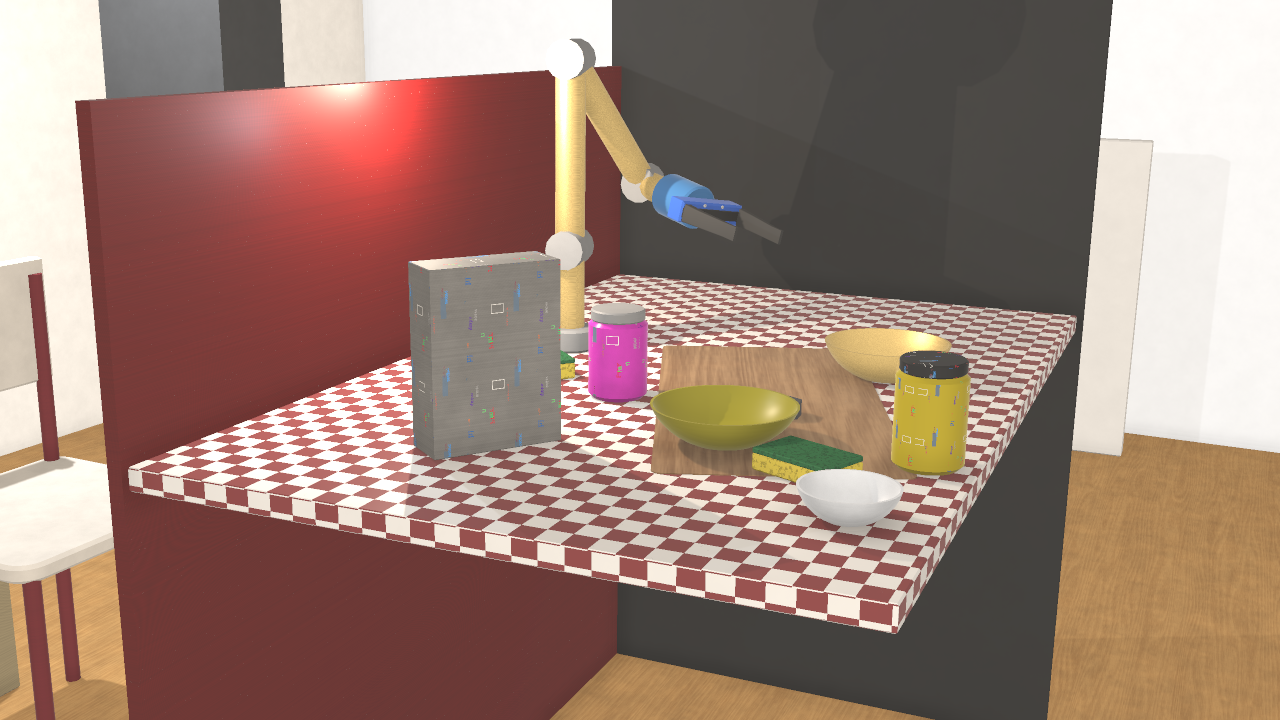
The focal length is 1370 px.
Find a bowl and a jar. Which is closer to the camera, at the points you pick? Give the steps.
Bowl: at (849, 491), depth: about 141.4 cm
Jar: at (617, 352), depth: about 176.3 cm
Compare the depths: 141.4 < 176.3
Closer to the camera: bowl
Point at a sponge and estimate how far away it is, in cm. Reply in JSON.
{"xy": [800, 458], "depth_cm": 147.9}
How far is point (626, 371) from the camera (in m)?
1.771
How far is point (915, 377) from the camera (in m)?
1.489
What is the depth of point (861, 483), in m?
1.414
